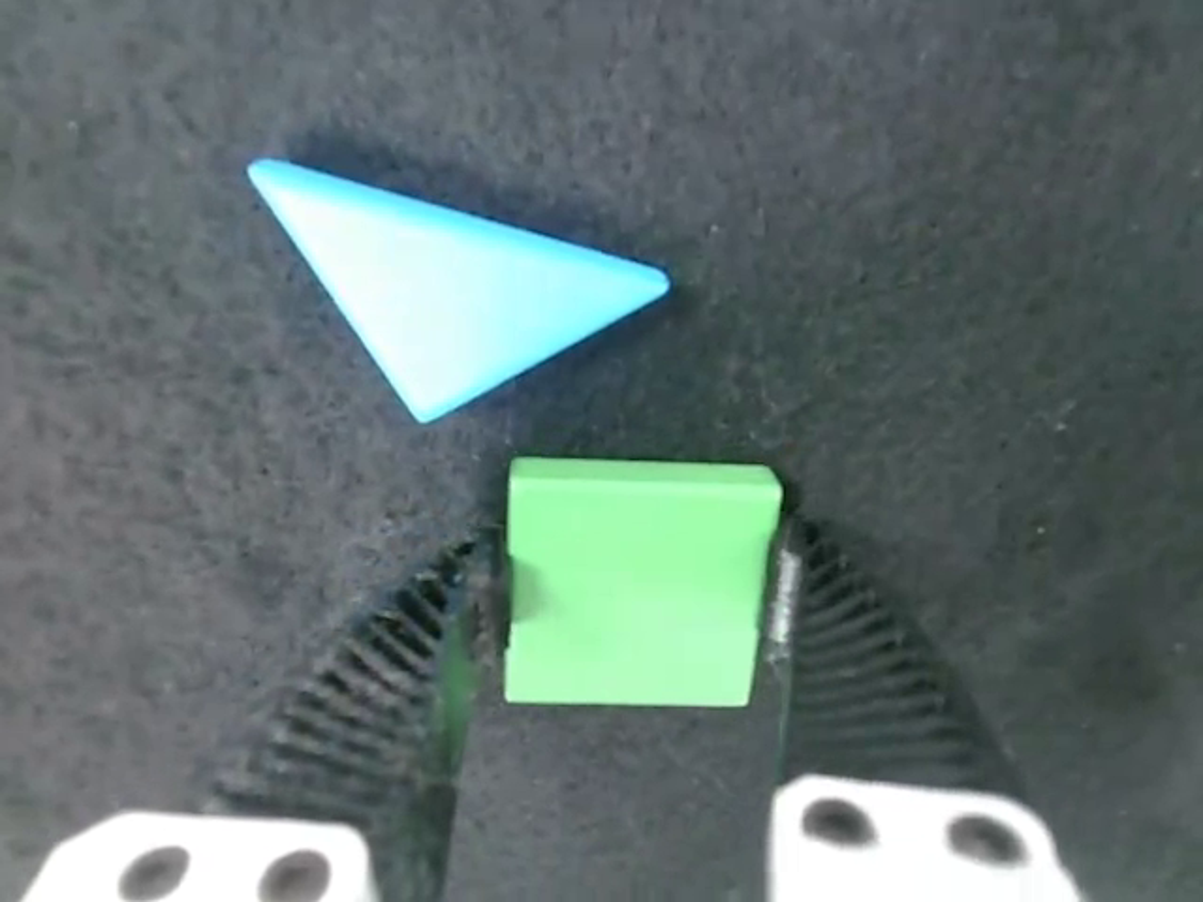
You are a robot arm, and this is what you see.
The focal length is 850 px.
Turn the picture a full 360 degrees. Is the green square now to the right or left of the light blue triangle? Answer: right
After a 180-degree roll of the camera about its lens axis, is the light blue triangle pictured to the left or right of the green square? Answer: right
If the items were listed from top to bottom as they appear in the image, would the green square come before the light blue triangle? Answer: no
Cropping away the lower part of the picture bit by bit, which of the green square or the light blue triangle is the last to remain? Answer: the light blue triangle
